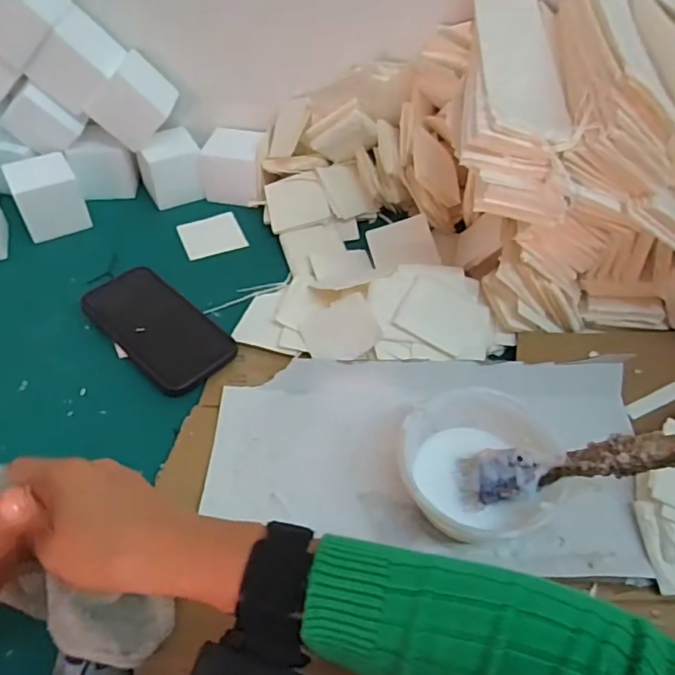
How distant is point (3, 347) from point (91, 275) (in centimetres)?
11.7

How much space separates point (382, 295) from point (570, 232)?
172 millimetres

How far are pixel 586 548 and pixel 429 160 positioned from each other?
1.357 ft

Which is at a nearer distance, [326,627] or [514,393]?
[326,627]

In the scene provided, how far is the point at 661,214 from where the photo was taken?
0.421 meters

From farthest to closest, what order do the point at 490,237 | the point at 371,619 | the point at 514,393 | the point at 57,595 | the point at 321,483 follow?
the point at 490,237
the point at 514,393
the point at 321,483
the point at 57,595
the point at 371,619

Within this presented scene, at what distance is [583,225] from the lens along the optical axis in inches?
18.50

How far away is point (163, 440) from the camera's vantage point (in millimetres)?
467

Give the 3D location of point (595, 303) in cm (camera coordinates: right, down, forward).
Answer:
(24.8, -3.3, 54.0)

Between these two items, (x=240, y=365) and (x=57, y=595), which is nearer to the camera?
(x=57, y=595)

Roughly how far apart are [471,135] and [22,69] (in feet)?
1.570

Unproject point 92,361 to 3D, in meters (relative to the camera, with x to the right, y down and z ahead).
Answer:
(-0.228, 0.022, 0.523)

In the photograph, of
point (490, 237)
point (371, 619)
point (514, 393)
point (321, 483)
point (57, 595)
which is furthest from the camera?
point (490, 237)

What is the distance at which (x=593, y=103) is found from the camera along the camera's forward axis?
0.421 m

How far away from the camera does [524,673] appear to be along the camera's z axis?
244 millimetres

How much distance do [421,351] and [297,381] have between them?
0.115m

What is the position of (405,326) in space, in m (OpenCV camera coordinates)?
(0.062, -0.010, 0.512)

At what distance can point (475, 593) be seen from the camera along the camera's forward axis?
0.866 ft

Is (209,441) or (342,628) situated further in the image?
(209,441)

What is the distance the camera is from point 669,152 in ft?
1.405

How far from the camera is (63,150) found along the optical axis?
652 millimetres

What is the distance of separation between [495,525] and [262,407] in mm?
208

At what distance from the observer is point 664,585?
0.384 meters
